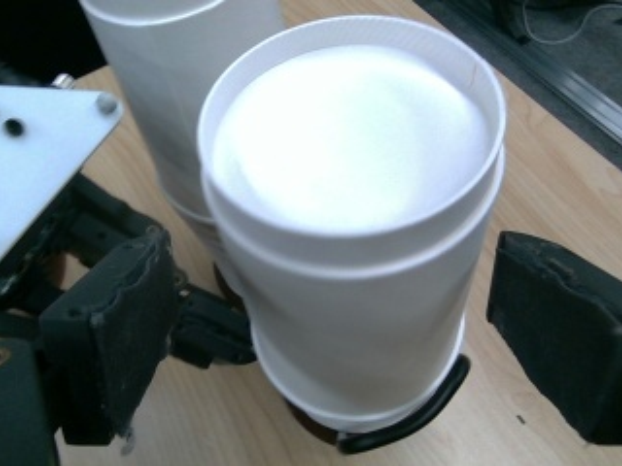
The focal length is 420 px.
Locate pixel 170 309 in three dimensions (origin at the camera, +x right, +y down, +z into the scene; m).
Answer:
(-0.030, 0.016, 0.090)

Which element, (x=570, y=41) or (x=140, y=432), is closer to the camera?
(x=140, y=432)

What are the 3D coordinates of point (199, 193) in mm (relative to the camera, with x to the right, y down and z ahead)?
(-51, -18, 191)

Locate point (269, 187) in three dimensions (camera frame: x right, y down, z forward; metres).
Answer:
(-0.010, -0.011, 0.099)

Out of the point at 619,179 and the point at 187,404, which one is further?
the point at 619,179

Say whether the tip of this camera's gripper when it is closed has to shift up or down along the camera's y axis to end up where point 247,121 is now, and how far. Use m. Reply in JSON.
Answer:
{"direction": "up", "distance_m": 0.035}

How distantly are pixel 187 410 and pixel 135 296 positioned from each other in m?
0.262

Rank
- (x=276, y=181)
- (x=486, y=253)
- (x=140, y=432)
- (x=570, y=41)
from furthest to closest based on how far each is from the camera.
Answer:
1. (x=570, y=41)
2. (x=486, y=253)
3. (x=140, y=432)
4. (x=276, y=181)

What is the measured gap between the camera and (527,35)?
1324mm

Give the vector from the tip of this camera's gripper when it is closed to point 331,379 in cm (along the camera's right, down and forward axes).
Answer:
(0.1, 4.1, 2.6)

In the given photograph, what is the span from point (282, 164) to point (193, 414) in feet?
0.845

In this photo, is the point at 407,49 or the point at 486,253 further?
the point at 486,253

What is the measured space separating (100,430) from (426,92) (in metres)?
0.101

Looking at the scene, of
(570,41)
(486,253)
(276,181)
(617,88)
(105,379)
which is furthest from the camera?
(570,41)

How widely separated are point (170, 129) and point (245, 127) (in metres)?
0.067

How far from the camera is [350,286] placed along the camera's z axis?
93mm

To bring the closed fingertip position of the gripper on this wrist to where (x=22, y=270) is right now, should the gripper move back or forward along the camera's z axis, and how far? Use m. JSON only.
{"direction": "forward", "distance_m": 0.028}

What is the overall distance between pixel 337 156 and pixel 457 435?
249 millimetres

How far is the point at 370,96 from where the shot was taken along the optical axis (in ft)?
0.358

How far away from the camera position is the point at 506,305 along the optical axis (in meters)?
0.092

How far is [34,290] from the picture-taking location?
0.494ft

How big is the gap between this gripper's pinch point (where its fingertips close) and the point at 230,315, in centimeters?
9.4

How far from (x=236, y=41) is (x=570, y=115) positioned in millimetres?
1323

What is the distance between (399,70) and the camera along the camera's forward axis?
0.365 ft

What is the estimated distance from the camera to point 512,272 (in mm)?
88

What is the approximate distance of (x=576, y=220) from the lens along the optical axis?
1.115ft

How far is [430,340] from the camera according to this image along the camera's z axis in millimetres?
125
